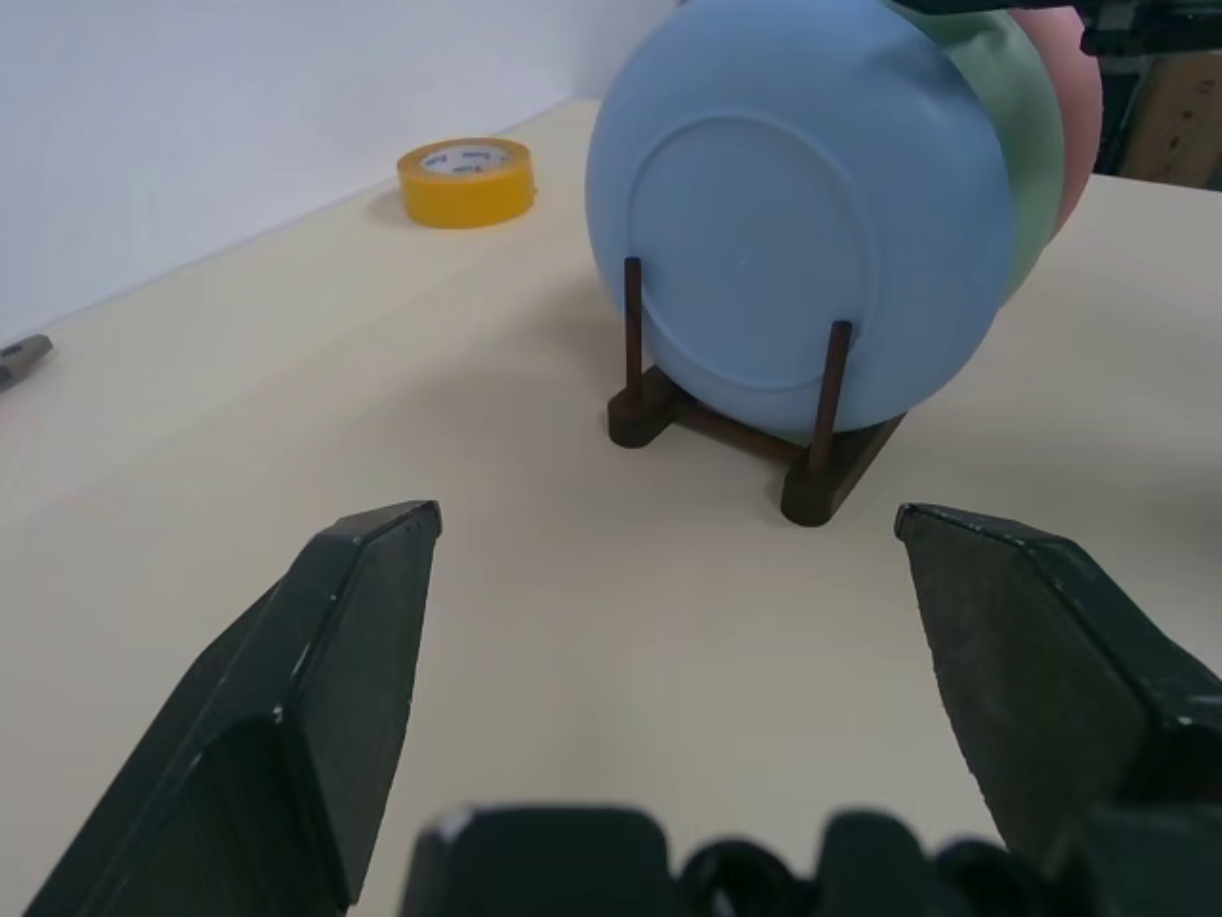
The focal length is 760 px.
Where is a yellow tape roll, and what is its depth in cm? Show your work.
Pixel: (468, 182)
Opposite edges: (401, 192), (531, 173)
Apparent size = √((531 − 401)² + (192 − 173)²) = 131 px
Physical size ≈ 9.6 cm
Depth = focal length × physical size / apparent size = 760 × 9.6 / 131 = 55.7 cm
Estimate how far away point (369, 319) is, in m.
0.443
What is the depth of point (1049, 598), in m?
0.071
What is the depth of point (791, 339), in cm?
27.8
